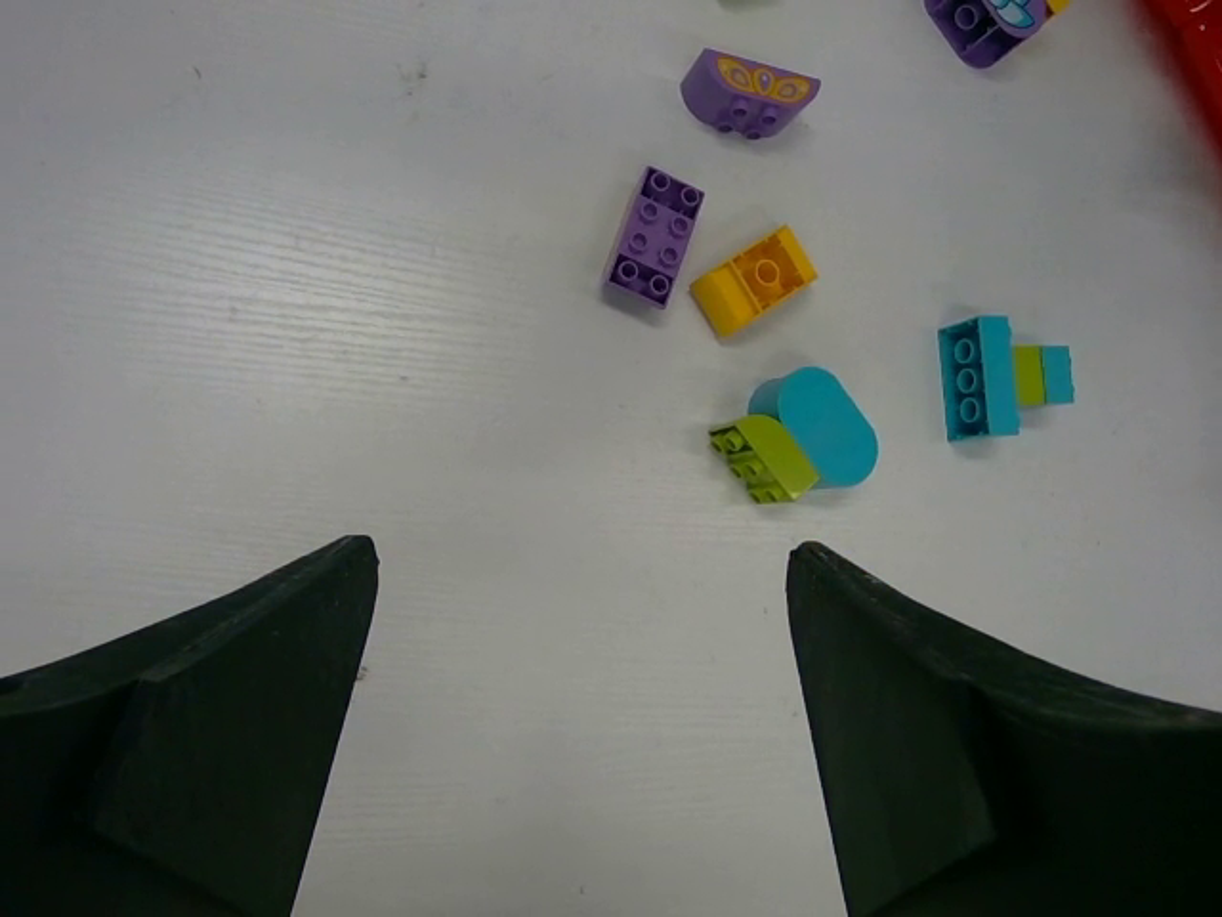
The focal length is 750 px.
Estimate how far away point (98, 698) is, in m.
0.07
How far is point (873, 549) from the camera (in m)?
0.39
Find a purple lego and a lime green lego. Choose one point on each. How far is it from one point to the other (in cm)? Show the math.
Purple lego: at (732, 94), depth ≈ 35.5 cm
Lime green lego: at (766, 457), depth ≈ 34.2 cm
Gap in the image plane ≈ 17.5 cm
Depth gap = 35.5 − 34.2 = 1.3 cm
Total distance = √(gap in the image plane² + depth gap²) = √(17.5² + 1.3²) = 17.5 cm
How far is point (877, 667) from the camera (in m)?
0.10
